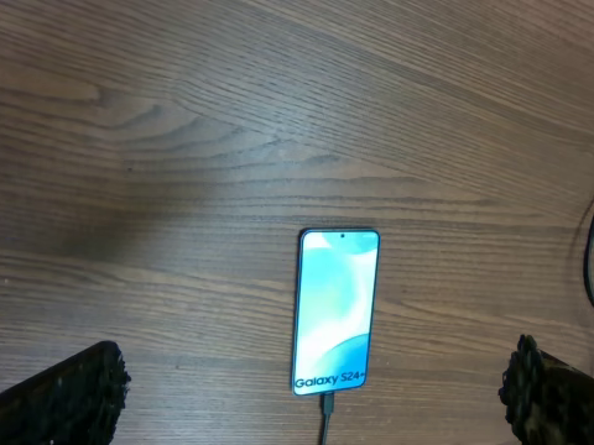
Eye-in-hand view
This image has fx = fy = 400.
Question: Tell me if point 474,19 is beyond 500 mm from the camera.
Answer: No

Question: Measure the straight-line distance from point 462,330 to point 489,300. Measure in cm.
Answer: My estimate is 4.5 cm.

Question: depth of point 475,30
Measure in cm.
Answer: 36.5 cm.

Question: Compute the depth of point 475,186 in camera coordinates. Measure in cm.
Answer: Roughly 39.7 cm from the viewpoint.

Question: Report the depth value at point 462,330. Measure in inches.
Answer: Roughly 16.9 in from the viewpoint.

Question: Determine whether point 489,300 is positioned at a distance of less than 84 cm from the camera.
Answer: Yes

